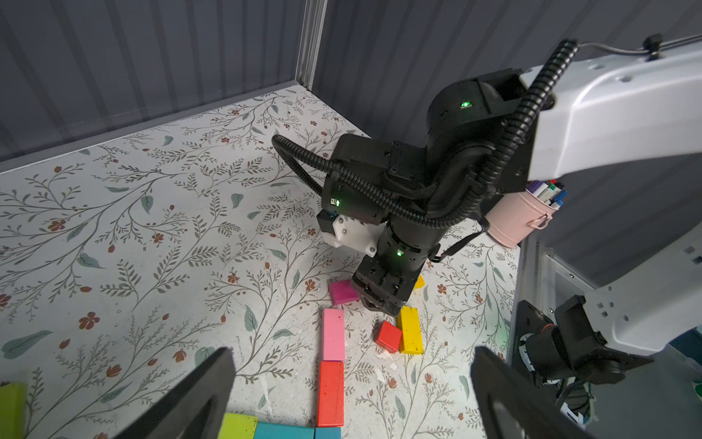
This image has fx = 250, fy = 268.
the pink block @ (332, 317) sideways distance from gripper (mm; positive means right)	-24
jaw tips to the pink block @ (332, 317) forward along the tool axis (mm)	179
